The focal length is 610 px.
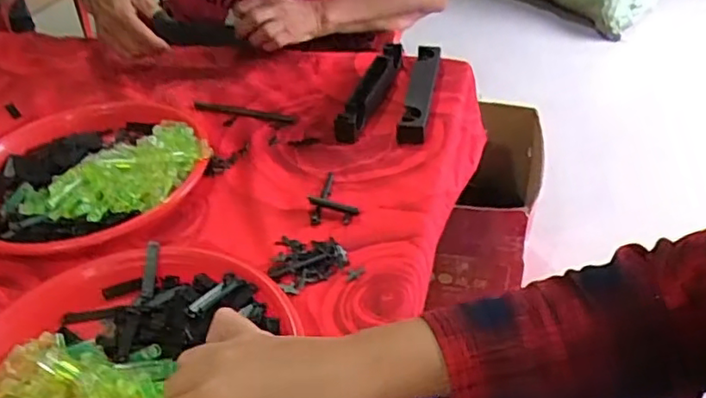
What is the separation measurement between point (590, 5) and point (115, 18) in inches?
79.18

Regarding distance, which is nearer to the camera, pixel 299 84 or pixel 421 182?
pixel 421 182

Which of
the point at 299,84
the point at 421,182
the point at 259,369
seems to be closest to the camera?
the point at 259,369

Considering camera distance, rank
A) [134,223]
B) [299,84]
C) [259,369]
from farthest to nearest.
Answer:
1. [299,84]
2. [134,223]
3. [259,369]

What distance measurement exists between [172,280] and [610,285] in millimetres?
344

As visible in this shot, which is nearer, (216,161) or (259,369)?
(259,369)

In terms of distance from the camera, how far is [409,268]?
1.738 ft

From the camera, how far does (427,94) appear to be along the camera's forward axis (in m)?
0.792

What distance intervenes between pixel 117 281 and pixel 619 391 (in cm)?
38.7

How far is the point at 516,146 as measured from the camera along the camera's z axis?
1.210 meters

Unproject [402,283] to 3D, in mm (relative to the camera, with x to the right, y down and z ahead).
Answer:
(42, 71, 516)

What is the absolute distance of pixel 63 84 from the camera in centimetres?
81.5

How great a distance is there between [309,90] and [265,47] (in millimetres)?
87

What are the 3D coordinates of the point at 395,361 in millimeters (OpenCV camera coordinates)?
(23, 90, 342)

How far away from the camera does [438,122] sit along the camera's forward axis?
700 millimetres

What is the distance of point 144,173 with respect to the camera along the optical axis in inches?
23.39

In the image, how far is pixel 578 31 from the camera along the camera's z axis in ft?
7.091

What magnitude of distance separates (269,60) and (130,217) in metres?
0.329

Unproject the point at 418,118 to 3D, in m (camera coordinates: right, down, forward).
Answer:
(0.073, -0.090, 0.691)

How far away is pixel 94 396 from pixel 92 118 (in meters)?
0.373

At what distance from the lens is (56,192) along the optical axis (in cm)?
57.6

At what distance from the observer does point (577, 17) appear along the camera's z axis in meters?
2.251
